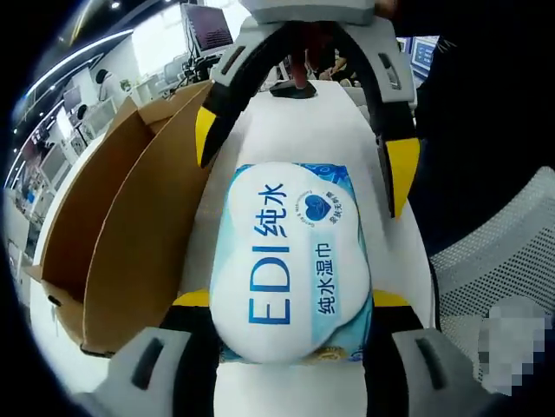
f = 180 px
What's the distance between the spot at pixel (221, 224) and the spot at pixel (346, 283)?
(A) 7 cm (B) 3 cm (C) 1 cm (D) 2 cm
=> (A) 7 cm
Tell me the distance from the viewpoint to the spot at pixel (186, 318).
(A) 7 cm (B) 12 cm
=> (A) 7 cm
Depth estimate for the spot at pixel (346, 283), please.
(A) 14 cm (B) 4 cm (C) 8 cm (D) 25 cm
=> (C) 8 cm
